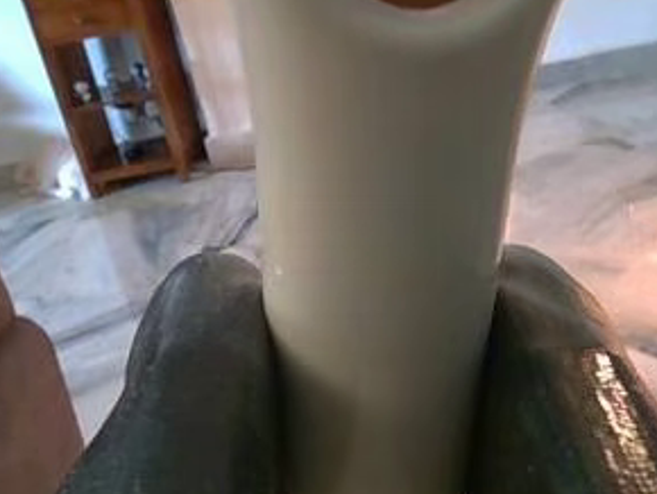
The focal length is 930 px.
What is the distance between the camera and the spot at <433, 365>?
I'd estimate 7.8 cm.

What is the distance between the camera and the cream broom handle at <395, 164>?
I'd estimate 6.8 cm.

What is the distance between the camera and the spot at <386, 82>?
I'd estimate 6.4 cm.

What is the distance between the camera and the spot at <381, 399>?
I'd estimate 7.8 cm.

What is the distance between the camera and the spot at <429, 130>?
I'd estimate 6.7 cm.

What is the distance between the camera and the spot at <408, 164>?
I'd estimate 6.9 cm.

